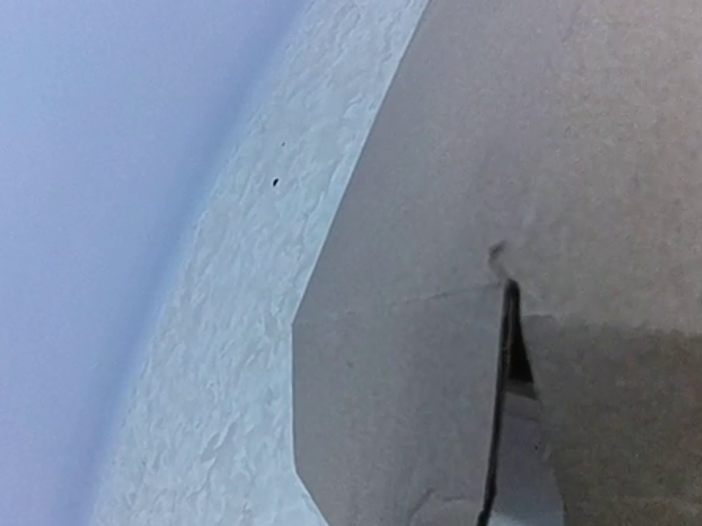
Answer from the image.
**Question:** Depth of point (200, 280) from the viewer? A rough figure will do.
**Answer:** About 48 cm.

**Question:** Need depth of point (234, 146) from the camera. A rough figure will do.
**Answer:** About 56 cm.

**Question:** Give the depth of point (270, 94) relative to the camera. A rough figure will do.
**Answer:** About 55 cm.

